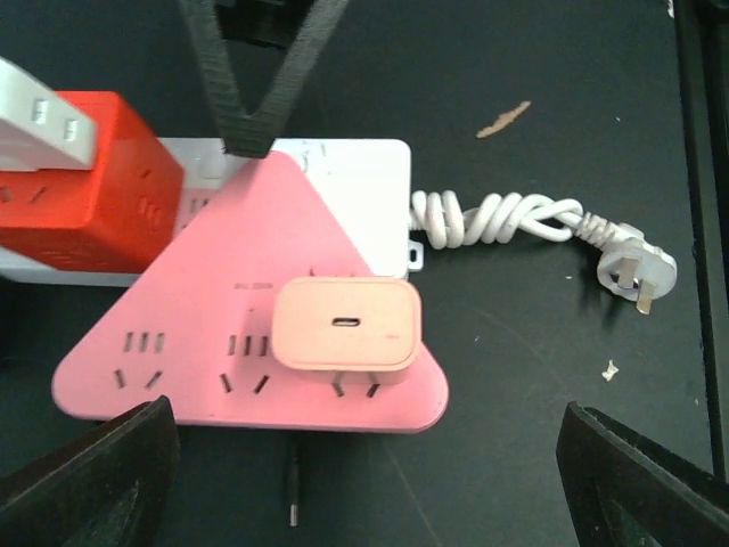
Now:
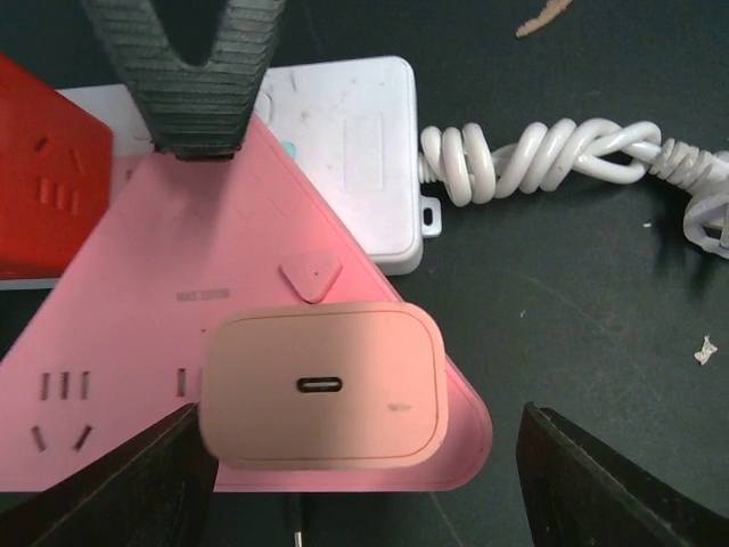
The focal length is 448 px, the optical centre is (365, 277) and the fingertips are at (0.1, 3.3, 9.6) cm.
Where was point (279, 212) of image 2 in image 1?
[313, 234]
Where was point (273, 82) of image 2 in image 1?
[309, 148]
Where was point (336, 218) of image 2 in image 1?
[353, 242]
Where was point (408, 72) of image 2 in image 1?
[407, 150]
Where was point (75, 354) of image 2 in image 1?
[155, 320]
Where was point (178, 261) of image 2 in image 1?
[237, 261]
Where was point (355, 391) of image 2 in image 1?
[367, 327]
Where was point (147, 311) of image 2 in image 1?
[211, 294]
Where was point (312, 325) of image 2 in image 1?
[344, 287]
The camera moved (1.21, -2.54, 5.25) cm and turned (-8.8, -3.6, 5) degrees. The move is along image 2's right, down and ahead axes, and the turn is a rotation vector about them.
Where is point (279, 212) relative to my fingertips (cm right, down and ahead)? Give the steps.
Match in image 1: (313, 234)
Lens distortion: small
With the camera's turn undone = (313, 234) rotated by (8.8, 3.6, -5) degrees = (334, 167)
Parallax in x = 334 − 279 = 55 px
Pixels from centre = 334 − 365 = -31 px
Depth = (focal length × move right − pixels from centre × move ahead) / parallax = (448 × 1.21 − (-31) × 5.25) / 55 = (542.08 − (-162.75)) / 55 = 704.83 / 55 = 12.8 cm
Right of the camera = (x − centre x) × depth / focal length = (279 − 365) × 12.8 / 448 = -2.5 cm
Down from the camera = (y − centre y) × depth / focal length = (212 − 277) × 12.8 / 448 = -1.9 cm
Offset = (right, down, depth) − fingertips = (-2.5, -1.9, 12.8) − (0.1, 3.3, 9.6) = (-2.6, -5.2, 3.2) cm
Between the fingers? no
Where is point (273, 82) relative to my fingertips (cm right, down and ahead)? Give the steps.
Match in image 1: (309, 148)
Lens distortion: small
With the camera's turn undone = (309, 148) rotated by (8.8, 3.6, -5) degrees = (320, 75)
Parallax in x = 320 − 273 = 47 px
Pixels from centre = 320 − 365 = -45 px
Depth = (focal length × move right − pixels from centre × move ahead) / parallax = (448 × 1.21 − (-45) × 5.25) / 47 = (542.08 − (-236.25)) / 47 = 778.33 / 47 = 16.6 cm
Right of the camera = (x − centre x) × depth / focal length = (273 − 365) × 16.6 / 448 = -3.4 cm
Down from the camera = (y − centre y) × depth / focal length = (82 − 277) × 16.6 / 448 = -7.2 cm
Offset = (right, down, depth) − fingertips = (-3.4, -7.2, 16.6) − (0.1, 3.3, 9.6) = (-3.5, -10.5, 7.0) cm
Between the fingers? no
